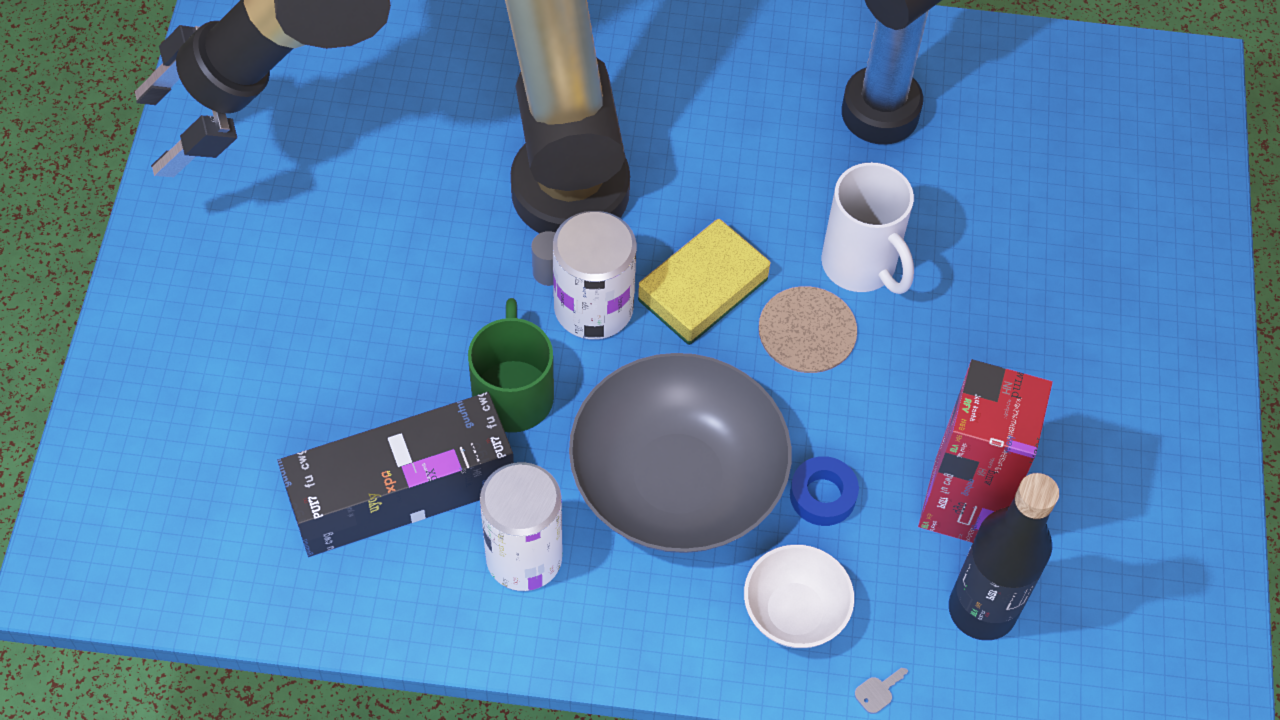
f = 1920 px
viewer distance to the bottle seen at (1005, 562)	5.0 ft
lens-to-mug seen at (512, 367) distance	5.7 ft
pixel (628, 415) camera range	5.6 ft
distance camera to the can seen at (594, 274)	5.5 ft
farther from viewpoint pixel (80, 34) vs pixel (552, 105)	pixel (80, 34)
